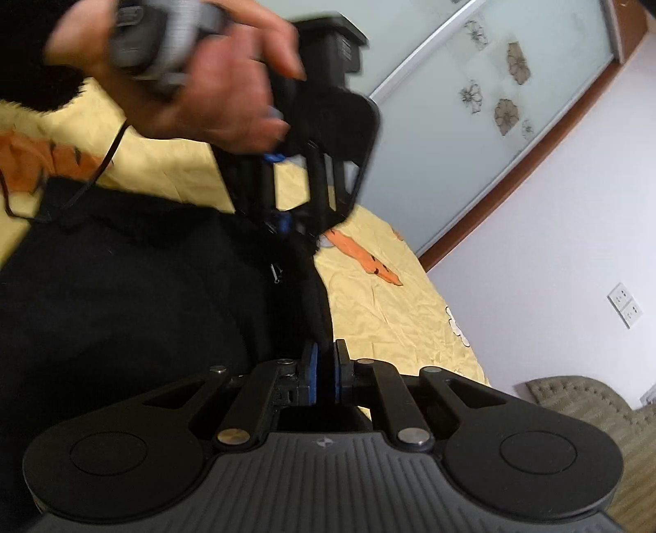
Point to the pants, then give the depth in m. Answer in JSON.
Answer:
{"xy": [135, 304], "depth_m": 0.147}

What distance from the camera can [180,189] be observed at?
0.793 ft

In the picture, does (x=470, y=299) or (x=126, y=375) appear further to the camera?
(x=470, y=299)

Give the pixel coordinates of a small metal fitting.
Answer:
(277, 274)

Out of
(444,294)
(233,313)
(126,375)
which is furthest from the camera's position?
(444,294)

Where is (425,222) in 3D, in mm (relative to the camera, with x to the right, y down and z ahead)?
(436, -250, 1326)

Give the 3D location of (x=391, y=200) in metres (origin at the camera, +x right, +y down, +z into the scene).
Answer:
(0.244, -0.299, 1.156)

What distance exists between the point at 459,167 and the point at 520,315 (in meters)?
0.690

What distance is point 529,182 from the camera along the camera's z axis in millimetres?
1265

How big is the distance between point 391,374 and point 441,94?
1.059 metres

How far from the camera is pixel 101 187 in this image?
0.564 ft

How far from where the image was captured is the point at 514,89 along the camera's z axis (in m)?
0.889

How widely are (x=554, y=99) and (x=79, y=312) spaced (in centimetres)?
169.4

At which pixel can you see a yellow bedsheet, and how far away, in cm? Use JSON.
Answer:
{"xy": [381, 316], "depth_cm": 34.8}

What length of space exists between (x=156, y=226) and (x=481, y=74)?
3.727 feet

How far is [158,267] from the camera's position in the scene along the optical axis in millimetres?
173

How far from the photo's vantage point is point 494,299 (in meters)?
1.247

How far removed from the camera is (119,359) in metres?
0.120

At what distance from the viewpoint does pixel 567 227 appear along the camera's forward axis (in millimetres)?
1080
